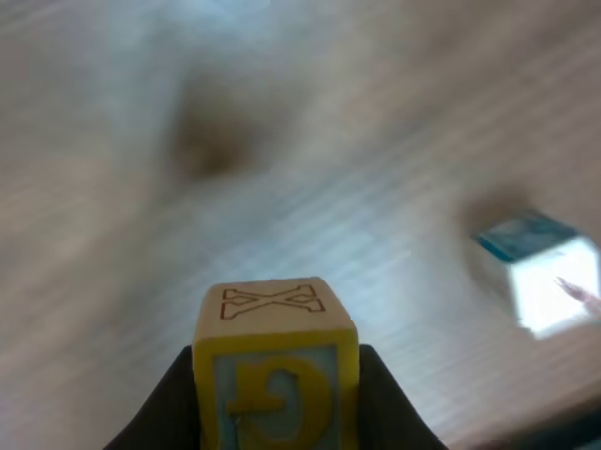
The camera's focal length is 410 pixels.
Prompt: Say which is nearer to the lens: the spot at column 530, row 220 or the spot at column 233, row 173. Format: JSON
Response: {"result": "spot at column 233, row 173"}

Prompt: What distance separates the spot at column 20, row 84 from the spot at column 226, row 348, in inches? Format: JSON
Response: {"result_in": 4.5}

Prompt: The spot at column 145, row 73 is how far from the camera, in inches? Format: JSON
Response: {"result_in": 5.1}

